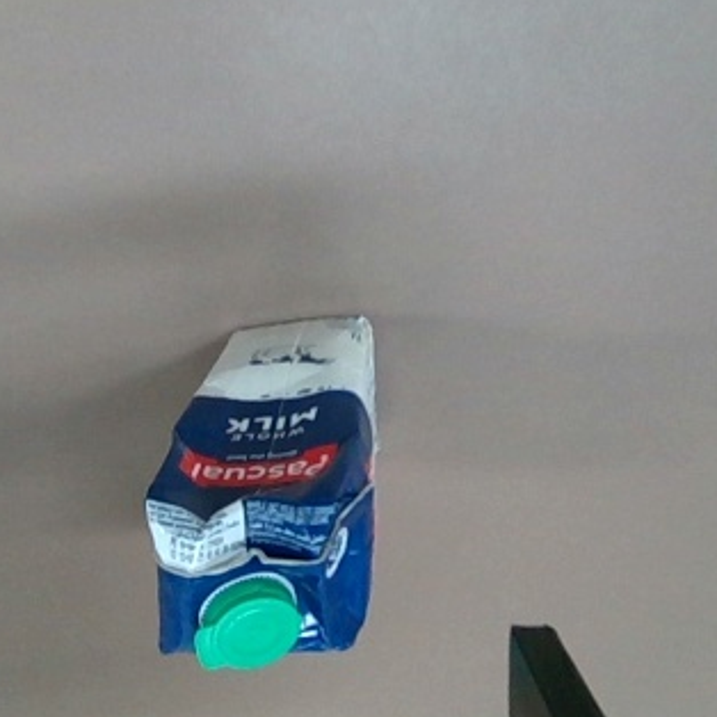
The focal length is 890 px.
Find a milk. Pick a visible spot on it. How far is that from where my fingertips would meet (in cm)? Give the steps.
Where the fingertips would meet: at (248, 642), depth ≈ 16.4 cm
Milk: at (268, 501), depth ≈ 27.7 cm
Ahead = object depth − fingertip depth = 27.7 − 16.4 = 11.3 cm
Right of the fingertips ≈ -0.1 cm
Down from the fingertips ≈ -0.3 cm
Distance = √(ahead² + right² + down²) = √(11.3² + (-0.1)² + (-0.3)²) = 11.3 cm
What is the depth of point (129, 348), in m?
0.469
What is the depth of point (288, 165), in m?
0.448
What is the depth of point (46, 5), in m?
0.427
